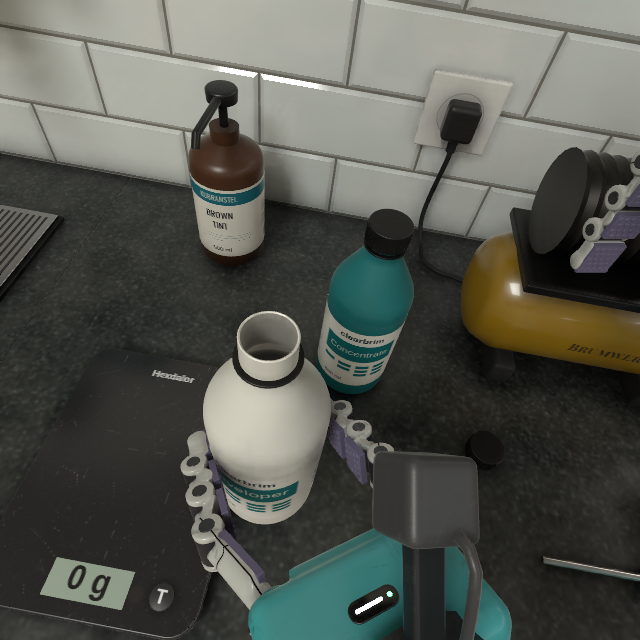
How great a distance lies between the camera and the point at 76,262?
0.52 m

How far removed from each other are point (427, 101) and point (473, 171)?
110 millimetres

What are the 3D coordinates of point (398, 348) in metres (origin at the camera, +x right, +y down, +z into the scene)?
(0.089, 0.032, 0.497)

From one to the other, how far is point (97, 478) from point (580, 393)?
49.3 cm

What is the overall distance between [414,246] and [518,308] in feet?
0.74

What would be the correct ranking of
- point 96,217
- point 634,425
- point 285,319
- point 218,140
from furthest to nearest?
point 96,217, point 634,425, point 218,140, point 285,319

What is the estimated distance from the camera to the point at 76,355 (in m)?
0.45

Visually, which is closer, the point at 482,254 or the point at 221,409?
the point at 221,409

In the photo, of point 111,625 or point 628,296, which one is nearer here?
point 111,625

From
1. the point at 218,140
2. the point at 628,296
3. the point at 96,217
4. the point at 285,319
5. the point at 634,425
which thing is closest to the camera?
the point at 285,319

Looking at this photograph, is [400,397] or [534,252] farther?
[400,397]

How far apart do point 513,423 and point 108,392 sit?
1.328 ft

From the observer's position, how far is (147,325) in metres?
0.48

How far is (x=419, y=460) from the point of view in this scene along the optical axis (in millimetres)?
120

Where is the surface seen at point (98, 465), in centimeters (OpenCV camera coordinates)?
(-18.8, 12.3, 37.0)

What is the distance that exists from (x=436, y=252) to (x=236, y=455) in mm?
459

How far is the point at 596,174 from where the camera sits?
33.6 cm

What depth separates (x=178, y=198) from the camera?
2.011ft

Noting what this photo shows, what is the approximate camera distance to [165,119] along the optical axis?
1.801ft

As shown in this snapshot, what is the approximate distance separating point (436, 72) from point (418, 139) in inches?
2.95

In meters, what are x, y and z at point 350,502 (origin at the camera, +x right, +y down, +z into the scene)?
(0.027, 0.163, 0.390)

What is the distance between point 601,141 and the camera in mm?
489

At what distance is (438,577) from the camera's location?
130 mm
